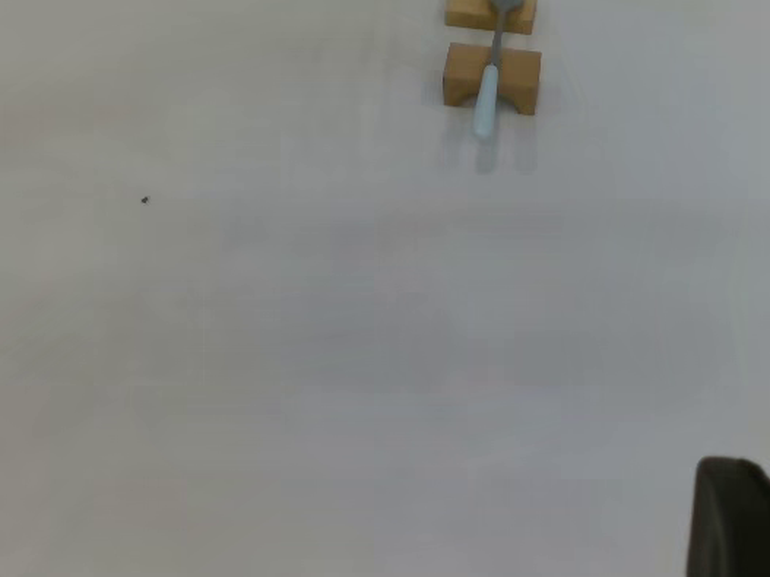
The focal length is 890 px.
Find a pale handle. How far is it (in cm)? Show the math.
Pixel: (485, 108)
Endpoints: (481, 137), (490, 65)
Size in pixels = √((490 − 481)² + (137 − 65)²) = 73 px
Physical size ≈ 4.8 cm
Depth = focal length × physical size / size in pixels = 890 × 4.8 / 73 = 58.5 cm
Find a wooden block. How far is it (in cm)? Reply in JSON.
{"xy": [469, 9], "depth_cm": 62.0}
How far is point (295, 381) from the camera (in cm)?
49.6
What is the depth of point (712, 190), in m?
0.560
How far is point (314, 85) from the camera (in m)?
0.599
